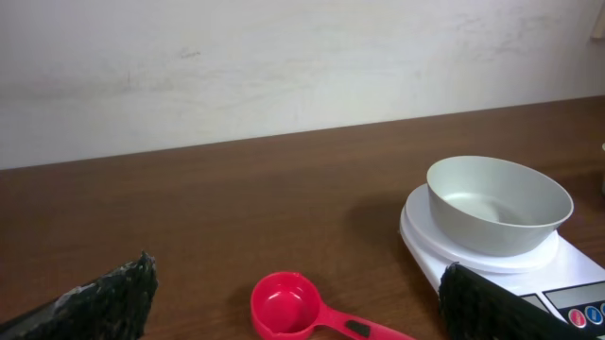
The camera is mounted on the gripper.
Quick check: does the scoop @ 290,310 need to move right to match the stationary gripper's horizontal position? True or false?
True.
Is the white scale @ 551,275 on the right-hand or left-hand side of the scoop @ 290,310 in this picture?
Right.
Which side of the image would the thin handle @ 354,324 move toward on its way to the white scale @ 551,275, the left or the right?
Right.
Quick one: down or up in the image to get the gripper lined up with the scoop @ 290,310?
Down.
